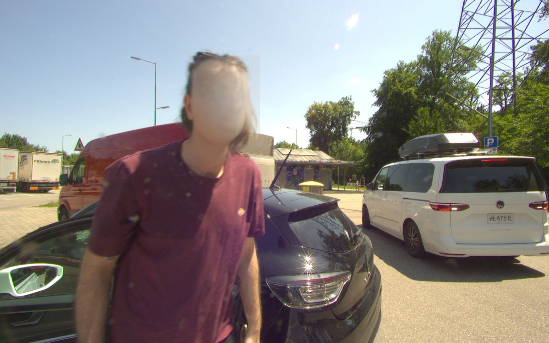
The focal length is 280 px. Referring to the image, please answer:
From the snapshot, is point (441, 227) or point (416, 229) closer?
point (441, 227)

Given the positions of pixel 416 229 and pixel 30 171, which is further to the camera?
pixel 30 171

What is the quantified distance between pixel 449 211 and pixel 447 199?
0.19 metres

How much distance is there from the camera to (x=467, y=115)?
5201 cm

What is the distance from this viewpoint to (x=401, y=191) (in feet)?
19.8

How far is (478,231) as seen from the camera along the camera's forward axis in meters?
4.41

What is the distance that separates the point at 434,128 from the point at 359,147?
1391 inches

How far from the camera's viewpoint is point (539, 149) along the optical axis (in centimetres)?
1348

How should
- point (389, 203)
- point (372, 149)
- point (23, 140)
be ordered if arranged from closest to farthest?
point (389, 203)
point (372, 149)
point (23, 140)

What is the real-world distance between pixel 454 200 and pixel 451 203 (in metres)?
0.06

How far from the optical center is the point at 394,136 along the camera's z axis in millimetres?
49925

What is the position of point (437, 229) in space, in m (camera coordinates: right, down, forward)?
(2.67, 0.83, 4.61)

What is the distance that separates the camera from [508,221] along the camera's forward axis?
4.41 m

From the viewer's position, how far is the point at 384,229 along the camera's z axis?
22.9 ft

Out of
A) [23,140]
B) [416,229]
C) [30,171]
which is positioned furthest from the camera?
[23,140]

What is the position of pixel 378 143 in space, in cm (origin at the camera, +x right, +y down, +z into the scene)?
(1862, -567, 5050)

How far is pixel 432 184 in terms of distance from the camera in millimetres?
4698

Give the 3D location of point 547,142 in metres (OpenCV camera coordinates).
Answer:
(14.46, -1.77, 14.88)

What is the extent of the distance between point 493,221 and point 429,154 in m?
1.68

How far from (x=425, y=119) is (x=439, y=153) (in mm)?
30741

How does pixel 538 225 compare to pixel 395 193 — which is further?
pixel 395 193

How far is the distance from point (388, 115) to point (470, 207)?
171ft

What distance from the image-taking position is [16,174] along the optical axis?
2546cm
